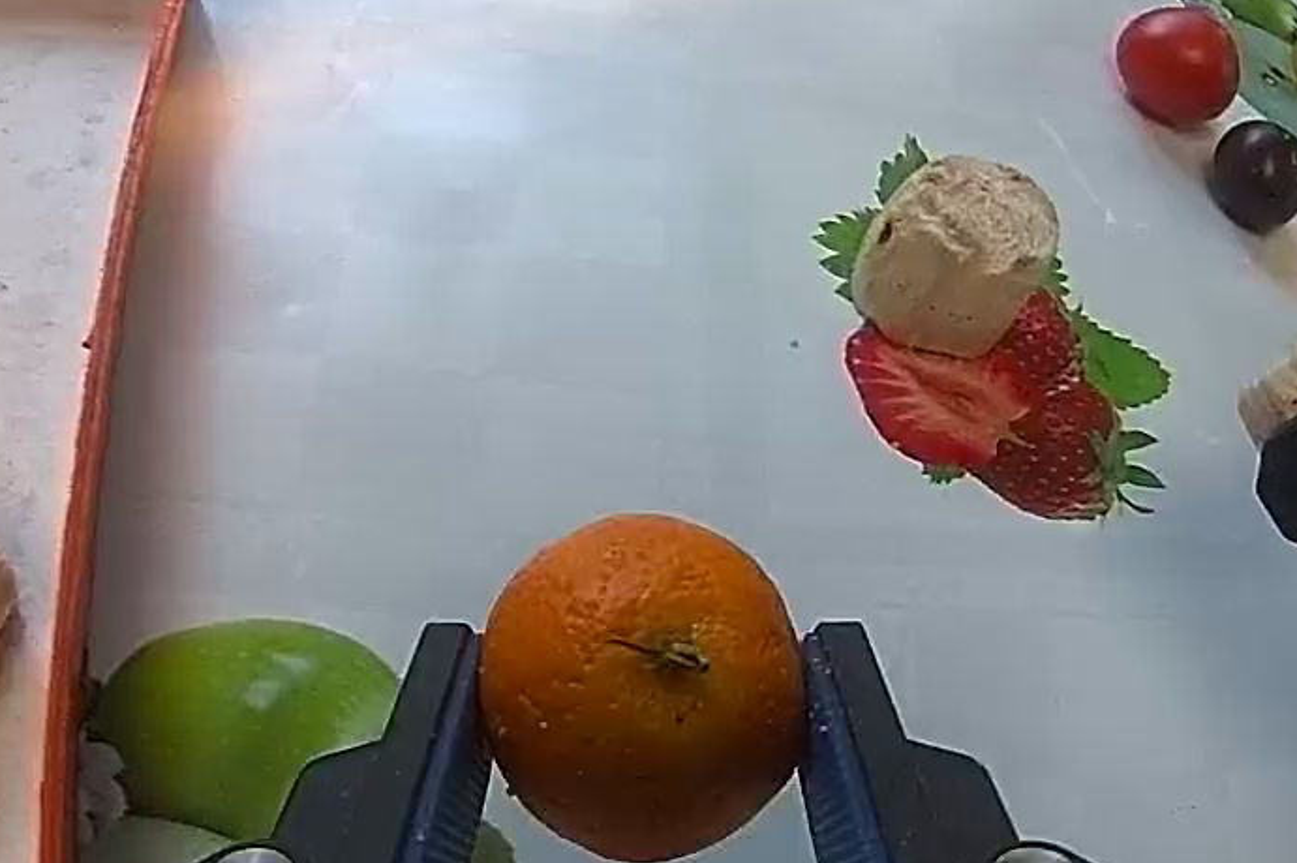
<question>Imagine looking back at the camera from the far side of the scene. Would the beige chunk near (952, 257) be on your left or right compared to the orange near (639, 665)?</question>
<answer>Left</answer>
<question>If one person said the beige chunk is left of the orange near (639, 665) and another said the orange near (639, 665) is left of the beige chunk, which claim would be wrong, the second claim or the first claim?</question>
<answer>The first claim</answer>
<question>With focus locked on the beige chunk, does the orange near (639, 665) sit in front of the focus or behind the focus?</question>
<answer>In front of the focus</answer>
